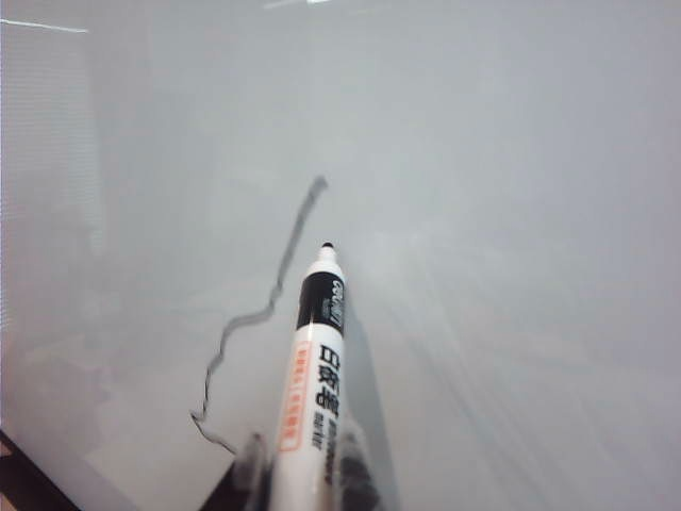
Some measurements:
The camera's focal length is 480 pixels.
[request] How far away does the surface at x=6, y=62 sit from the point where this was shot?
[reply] 0.401 m
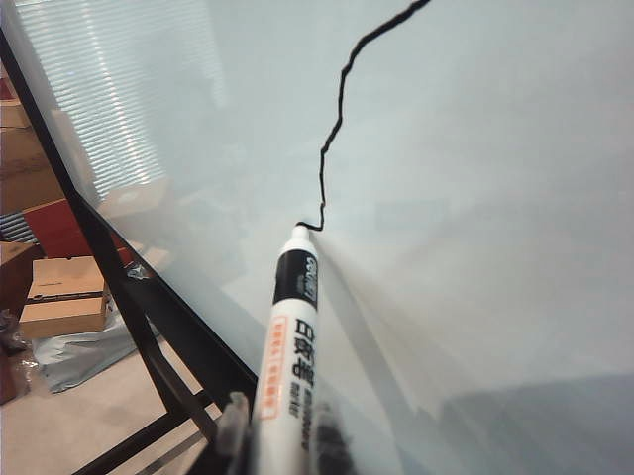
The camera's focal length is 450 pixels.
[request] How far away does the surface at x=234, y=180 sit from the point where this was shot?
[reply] 0.232 m
